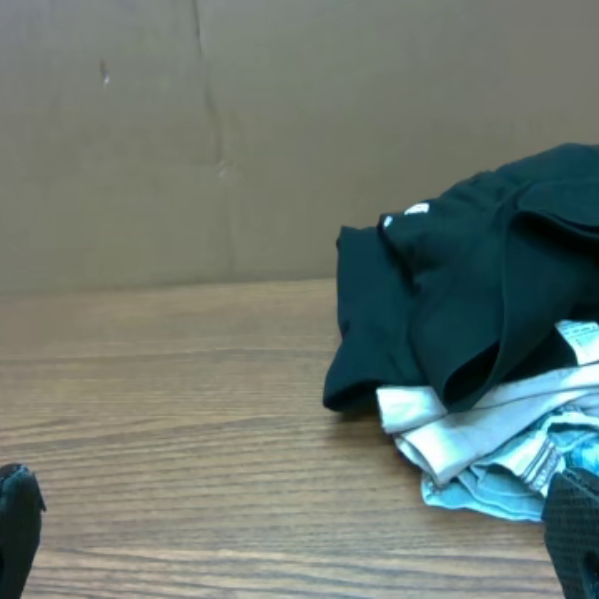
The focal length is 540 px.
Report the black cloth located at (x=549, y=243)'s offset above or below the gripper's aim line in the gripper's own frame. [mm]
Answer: 25 down
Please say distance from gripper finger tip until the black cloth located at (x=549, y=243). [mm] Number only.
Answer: 256
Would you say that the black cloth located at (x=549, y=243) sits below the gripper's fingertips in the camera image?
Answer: no
